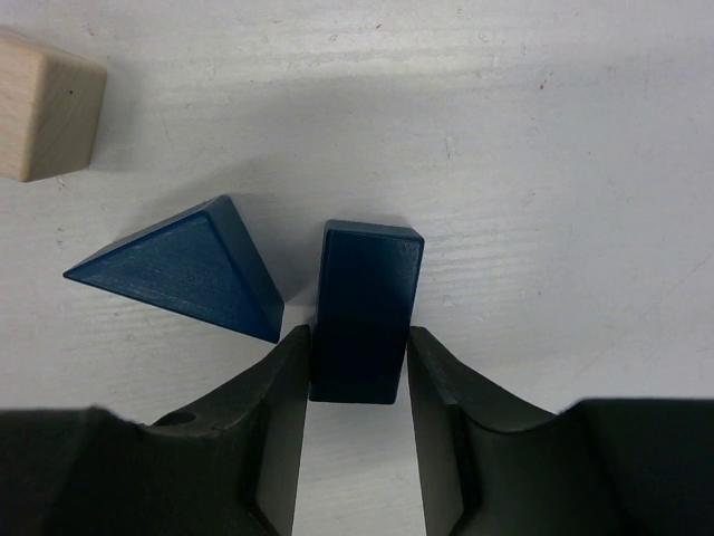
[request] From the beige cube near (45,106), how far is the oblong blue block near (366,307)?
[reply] 94 millimetres
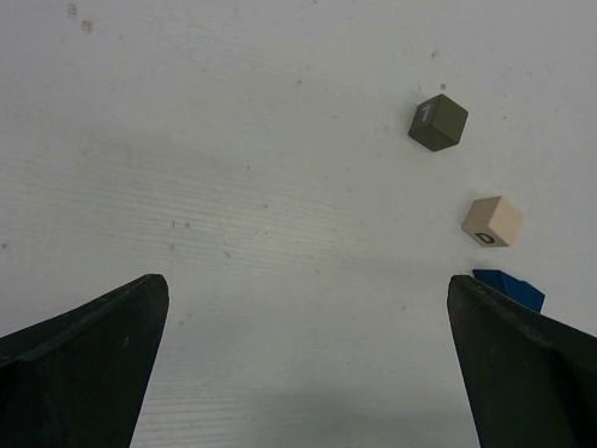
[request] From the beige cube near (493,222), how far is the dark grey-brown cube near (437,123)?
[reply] 89 millimetres
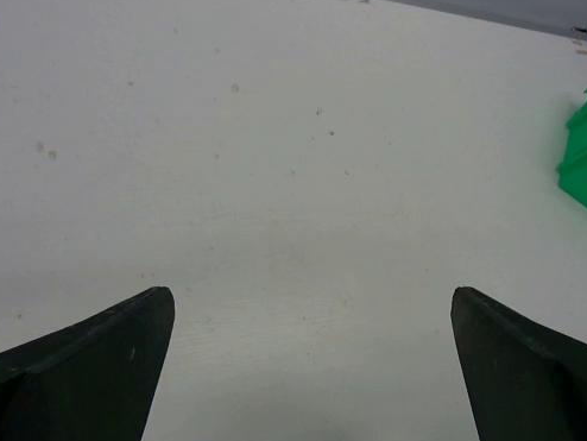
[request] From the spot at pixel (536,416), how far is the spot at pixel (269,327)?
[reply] 327 millimetres
